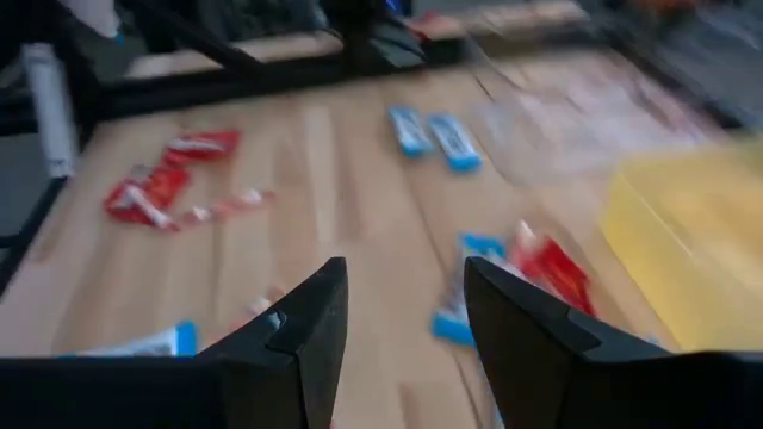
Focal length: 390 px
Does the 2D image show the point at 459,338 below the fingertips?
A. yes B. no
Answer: A.
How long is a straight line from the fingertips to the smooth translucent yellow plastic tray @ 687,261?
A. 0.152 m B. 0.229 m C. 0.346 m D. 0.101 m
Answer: B.
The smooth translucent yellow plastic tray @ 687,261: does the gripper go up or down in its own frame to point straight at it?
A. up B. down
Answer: B.
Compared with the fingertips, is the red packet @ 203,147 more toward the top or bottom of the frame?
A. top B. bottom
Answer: A.
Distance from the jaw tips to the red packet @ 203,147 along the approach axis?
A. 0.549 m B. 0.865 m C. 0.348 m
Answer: C.
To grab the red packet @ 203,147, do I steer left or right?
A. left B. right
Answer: A.
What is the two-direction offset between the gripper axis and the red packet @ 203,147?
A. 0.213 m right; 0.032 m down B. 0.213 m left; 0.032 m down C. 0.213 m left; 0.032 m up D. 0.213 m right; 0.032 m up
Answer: B.
